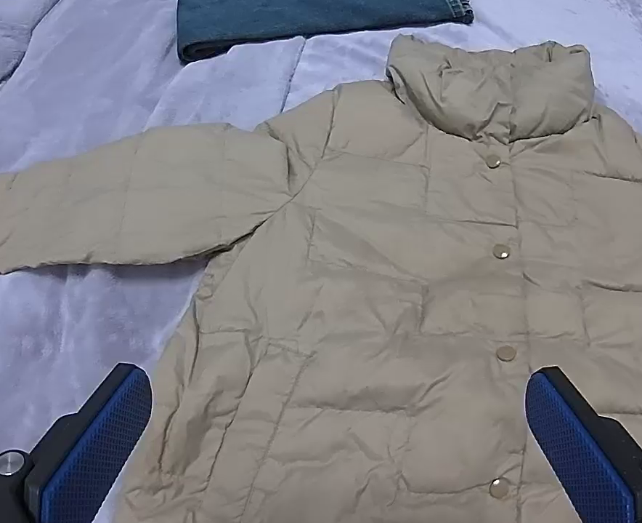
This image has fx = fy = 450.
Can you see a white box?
No.
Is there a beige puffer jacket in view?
Yes.
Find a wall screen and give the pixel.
Not in frame.
